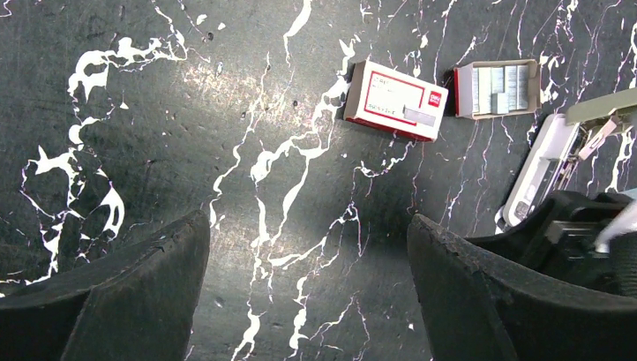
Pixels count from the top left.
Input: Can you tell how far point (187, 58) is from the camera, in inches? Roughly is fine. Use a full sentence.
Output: The distance from the camera to point (187, 58) is 8 inches.
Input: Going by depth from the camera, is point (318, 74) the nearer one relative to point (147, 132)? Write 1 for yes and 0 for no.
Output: 0
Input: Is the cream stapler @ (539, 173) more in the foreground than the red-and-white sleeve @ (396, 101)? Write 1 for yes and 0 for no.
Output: 0
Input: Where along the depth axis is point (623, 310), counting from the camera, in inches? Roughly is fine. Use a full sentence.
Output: Along the camera's viewing axis, point (623, 310) is 2 inches out.
